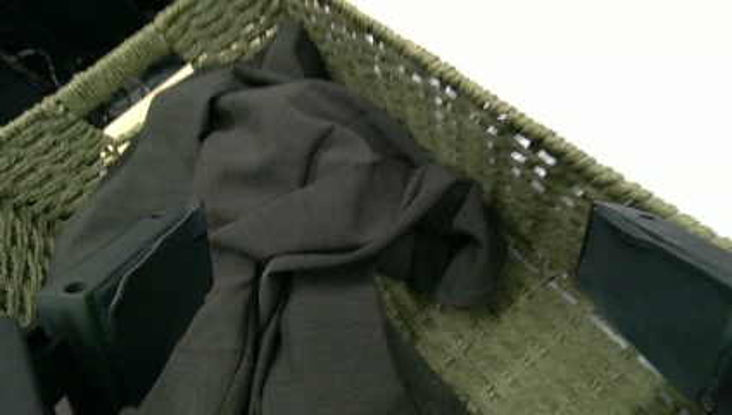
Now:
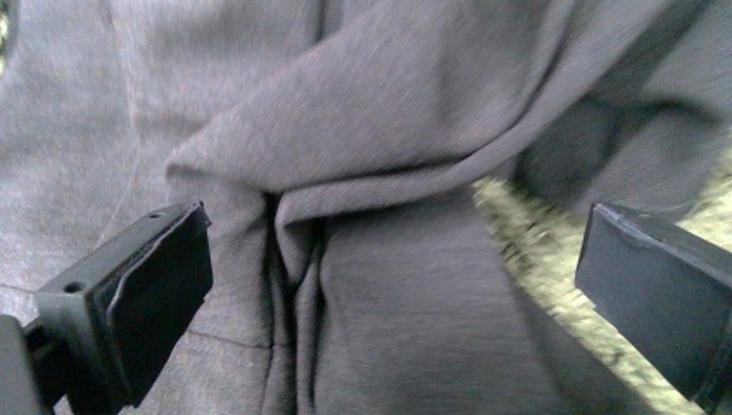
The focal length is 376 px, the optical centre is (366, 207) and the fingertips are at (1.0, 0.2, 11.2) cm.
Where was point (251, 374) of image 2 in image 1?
[225, 369]
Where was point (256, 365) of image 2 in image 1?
[230, 364]
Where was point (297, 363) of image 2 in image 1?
[256, 370]
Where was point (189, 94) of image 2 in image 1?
[228, 205]
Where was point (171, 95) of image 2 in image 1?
[218, 205]
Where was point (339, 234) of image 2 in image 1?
[296, 290]
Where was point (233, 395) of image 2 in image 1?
[210, 384]
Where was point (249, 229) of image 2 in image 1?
[242, 286]
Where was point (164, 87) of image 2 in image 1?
[216, 200]
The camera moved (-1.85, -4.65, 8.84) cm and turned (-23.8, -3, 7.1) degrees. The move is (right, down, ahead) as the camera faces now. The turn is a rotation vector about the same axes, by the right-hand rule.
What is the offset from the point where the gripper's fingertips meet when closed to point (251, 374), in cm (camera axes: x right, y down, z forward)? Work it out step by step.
Match in image 1: (225, 369)
Lens distortion: small
With the camera's turn undone = (225, 369) rotated by (23.8, 3, -7.1) degrees = (268, 216)
Shift in y = 216 - 374 = -158 px
Pixels from centre = 216 - 207 = 9 px
Depth = (focal length * move down - pixels from centre * move ahead) / shift = (376 * (-4.65) - 9 * 8.84) / (-158) = (-1748.4 - 79.56) / (-158) = -1827.96 / (-158) = 11.6 cm
Right of the camera = (x - centre x) * depth / focal length = (251 - 366) * 11.6 / 376 = -3.5 cm
Down from the camera = (y - centre y) * depth / focal length = (374 - 207) * 11.6 / 376 = 5.2 cm
From the fingertips = (right, down, depth) - fingertips = (-3.5, 5.2, 11.6) - (1.0, 0.2, 11.2) = (-4.5, 5.0, 0.4) cm
Between the fingers? no
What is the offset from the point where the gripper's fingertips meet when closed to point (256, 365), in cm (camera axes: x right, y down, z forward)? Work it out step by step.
Match in image 1: (230, 364)
Lens distortion: small
With the camera's turn undone = (230, 364) rotated by (23.8, 3, -7.1) degrees = (271, 211)
Shift in y = 211 - 365 = -154 px
Pixels from centre = 211 - 207 = 4 px
Depth = (focal length * move down - pixels from centre * move ahead) / shift = (376 * (-4.65) - 4 * 8.84) / (-154) = (-1748.4 - 35.36) / (-154) = -1783.76 / (-154) = 11.6 cm
Right of the camera = (x - centre x) * depth / focal length = (256 - 366) * 11.6 / 376 = -3.4 cm
Down from the camera = (y - centre y) * depth / focal length = (365 - 207) * 11.6 / 376 = 4.9 cm
From the fingertips = (right, down, depth) - fingertips = (-3.4, 4.9, 11.6) - (1.0, 0.2, 11.2) = (-4.4, 4.7, 0.4) cm
Between the fingers? no
